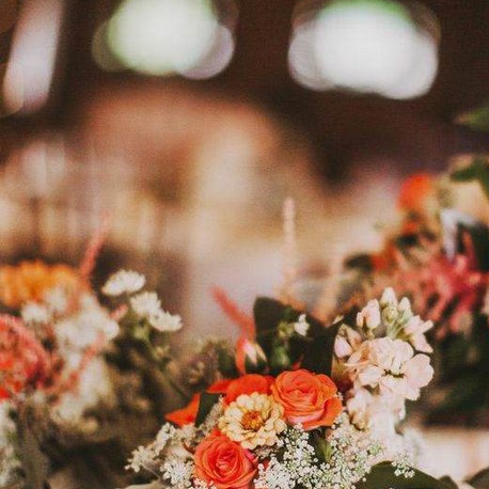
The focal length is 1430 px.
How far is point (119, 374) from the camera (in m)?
1.122
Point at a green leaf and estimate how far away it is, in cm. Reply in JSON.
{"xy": [408, 485], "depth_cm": 87.9}
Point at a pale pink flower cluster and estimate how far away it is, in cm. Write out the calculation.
Position in the image: (383, 363)
Opposite edges: (376, 439), (393, 290)
Apparent span = √((393 - 376)² + (439 - 290)²) = 150 px
Physical span ≈ 9.2 cm
Distance from the camera = focal length · physical span / apparent span = 1430 · 9.2 / 150 = 87.7 cm
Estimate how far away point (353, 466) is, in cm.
85.4
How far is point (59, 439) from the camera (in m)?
1.011
